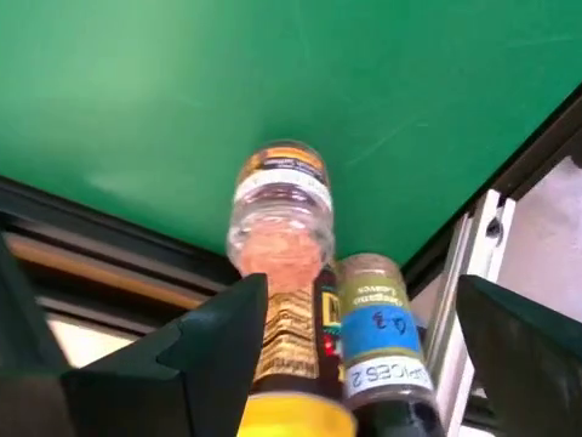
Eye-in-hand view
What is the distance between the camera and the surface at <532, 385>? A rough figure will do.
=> 66 mm
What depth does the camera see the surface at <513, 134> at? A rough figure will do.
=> 170 mm
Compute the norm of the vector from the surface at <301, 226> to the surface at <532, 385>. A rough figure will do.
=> 88 mm
